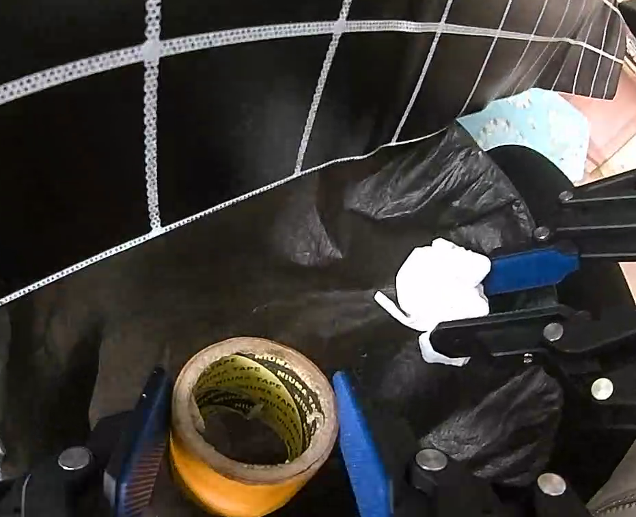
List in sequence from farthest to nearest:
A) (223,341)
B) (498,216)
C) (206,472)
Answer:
(498,216) → (223,341) → (206,472)

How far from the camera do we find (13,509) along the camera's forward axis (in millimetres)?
51

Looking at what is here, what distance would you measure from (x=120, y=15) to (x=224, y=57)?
0.02 m

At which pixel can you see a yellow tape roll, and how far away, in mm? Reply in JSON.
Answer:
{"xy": [252, 437], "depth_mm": 137}

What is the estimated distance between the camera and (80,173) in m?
0.07

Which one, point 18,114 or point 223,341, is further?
point 223,341

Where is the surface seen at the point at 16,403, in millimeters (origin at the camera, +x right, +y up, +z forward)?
(-85, -42, 92)

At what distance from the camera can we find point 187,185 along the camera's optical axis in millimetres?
92

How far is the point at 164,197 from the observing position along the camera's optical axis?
0.294 ft

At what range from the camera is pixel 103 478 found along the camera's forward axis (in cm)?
6.3

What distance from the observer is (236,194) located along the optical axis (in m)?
0.11

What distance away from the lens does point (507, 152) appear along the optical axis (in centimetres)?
36.7

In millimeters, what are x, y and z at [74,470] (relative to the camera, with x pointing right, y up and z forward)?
(-43, -39, 60)

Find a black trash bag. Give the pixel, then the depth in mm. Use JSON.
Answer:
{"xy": [447, 198], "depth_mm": 193}

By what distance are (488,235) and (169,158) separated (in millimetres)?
155

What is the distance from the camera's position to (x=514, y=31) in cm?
15.1

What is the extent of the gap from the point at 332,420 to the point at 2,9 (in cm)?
11.5

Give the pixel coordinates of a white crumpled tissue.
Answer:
(440, 287)

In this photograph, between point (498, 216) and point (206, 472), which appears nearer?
point (206, 472)

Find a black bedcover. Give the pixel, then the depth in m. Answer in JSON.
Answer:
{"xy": [37, 82], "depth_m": 0.049}
